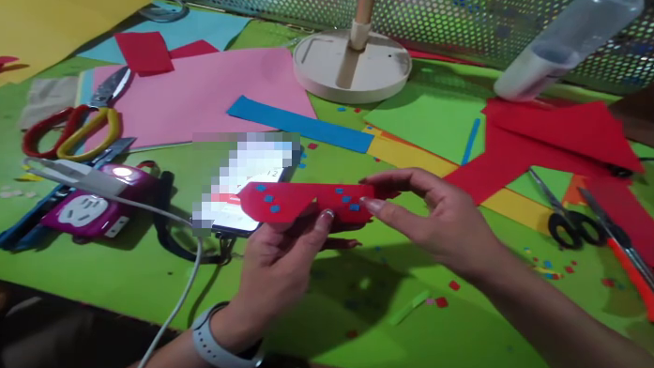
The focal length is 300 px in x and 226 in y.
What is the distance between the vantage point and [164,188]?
36.3 centimetres

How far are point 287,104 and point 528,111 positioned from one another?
0.37 metres

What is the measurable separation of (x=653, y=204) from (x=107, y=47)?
0.86m

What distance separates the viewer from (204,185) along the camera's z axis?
37.2 centimetres

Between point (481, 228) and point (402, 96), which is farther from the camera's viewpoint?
point (402, 96)

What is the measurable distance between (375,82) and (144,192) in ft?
1.15

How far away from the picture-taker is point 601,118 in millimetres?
406

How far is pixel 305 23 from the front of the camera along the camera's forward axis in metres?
0.51

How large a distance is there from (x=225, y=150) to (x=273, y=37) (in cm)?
30.8

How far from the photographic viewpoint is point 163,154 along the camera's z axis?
1.257ft

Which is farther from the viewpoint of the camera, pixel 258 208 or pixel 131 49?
pixel 131 49

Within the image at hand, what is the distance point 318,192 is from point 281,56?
374mm

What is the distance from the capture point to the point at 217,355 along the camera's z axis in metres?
0.24

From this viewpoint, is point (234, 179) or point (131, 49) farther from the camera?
point (131, 49)

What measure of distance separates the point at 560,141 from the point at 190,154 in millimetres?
513

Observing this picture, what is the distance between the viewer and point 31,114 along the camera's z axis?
407mm

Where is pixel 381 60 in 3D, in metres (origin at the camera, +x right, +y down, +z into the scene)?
(0.084, -0.255, 0.431)

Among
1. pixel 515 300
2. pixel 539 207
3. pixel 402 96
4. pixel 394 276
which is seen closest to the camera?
pixel 515 300

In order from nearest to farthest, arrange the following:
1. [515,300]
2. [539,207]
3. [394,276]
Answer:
[515,300]
[394,276]
[539,207]

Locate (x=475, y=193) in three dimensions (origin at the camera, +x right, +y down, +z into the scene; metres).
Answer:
(0.191, 0.016, 0.376)

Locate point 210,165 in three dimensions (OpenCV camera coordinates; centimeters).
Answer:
(-14.7, -3.3, 38.3)

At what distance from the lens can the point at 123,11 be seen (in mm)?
482

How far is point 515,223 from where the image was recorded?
0.36m
